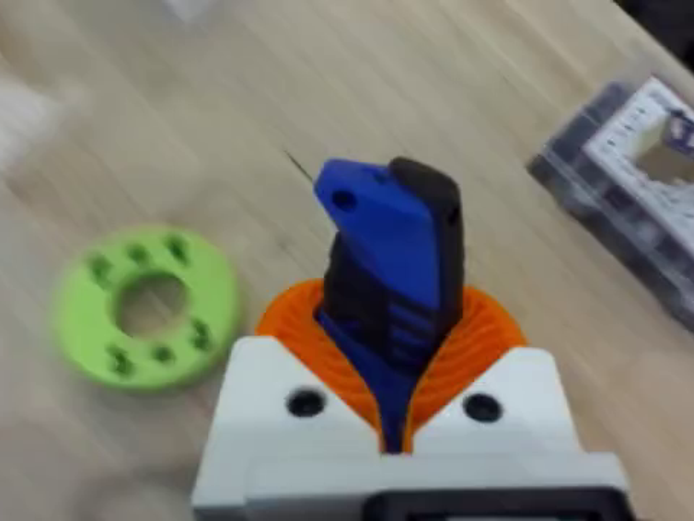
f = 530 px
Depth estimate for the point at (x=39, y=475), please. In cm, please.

The camera is 27 cm from the point at (x=39, y=475).

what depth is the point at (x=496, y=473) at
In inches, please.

4 in, roughly.

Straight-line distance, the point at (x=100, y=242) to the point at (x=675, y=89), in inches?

It comes to 16 in.

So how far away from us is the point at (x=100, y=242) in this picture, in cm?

Its depth is about 31 cm.

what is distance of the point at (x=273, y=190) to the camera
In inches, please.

It's about 13 in away.

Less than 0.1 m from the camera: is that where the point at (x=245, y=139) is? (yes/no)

no

